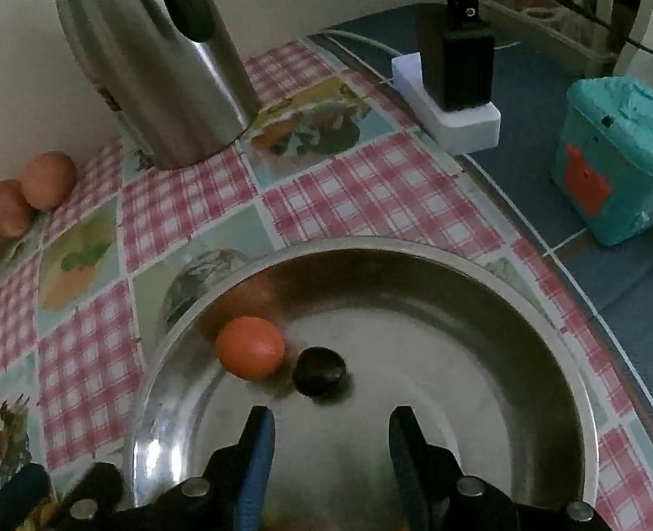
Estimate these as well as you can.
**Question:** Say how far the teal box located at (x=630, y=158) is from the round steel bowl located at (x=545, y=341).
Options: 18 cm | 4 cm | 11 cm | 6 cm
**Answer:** 11 cm

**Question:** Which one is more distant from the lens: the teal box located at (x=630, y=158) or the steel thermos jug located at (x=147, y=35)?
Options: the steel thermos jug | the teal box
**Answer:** the steel thermos jug

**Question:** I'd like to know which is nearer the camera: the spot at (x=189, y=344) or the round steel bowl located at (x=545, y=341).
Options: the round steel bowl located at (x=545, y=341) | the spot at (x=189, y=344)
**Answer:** the round steel bowl located at (x=545, y=341)

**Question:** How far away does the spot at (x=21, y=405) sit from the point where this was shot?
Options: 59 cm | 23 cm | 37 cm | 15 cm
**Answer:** 23 cm

